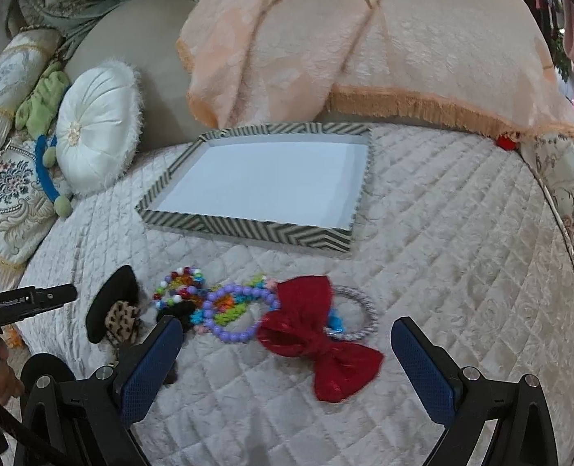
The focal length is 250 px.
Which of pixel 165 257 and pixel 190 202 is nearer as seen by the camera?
pixel 165 257

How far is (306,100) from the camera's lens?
1.377ft

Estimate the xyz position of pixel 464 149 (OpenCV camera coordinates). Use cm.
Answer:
(30.5, -14.8, 34.0)

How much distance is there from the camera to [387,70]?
345 millimetres

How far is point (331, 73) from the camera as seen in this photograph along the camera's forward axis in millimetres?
366

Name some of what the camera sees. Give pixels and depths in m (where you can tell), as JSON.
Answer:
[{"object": "silver bracelet", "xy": [357, 309]}, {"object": "round white cushion", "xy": [95, 129], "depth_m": 0.448}, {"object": "red bow", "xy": [312, 346], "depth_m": 0.169}, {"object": "striped tray", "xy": [247, 229], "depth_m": 0.281}, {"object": "purple bead bracelet", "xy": [235, 313]}, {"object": "peach fringed blanket", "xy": [321, 39], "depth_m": 0.339}]

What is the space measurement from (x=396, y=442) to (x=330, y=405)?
2.49 inches

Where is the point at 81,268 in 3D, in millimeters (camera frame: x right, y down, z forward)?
(-372, 57, 343)

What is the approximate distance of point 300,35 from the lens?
1.155 ft

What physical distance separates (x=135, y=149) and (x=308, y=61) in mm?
435

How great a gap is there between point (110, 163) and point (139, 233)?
0.932ft

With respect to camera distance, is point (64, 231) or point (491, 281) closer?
point (491, 281)

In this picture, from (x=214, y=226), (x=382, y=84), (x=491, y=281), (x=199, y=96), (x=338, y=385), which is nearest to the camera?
(x=338, y=385)

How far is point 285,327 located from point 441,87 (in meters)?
0.464

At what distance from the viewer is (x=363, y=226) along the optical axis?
0.903 ft

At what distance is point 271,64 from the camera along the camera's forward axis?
403mm

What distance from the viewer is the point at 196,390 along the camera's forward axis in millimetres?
182

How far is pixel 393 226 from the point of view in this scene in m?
0.267
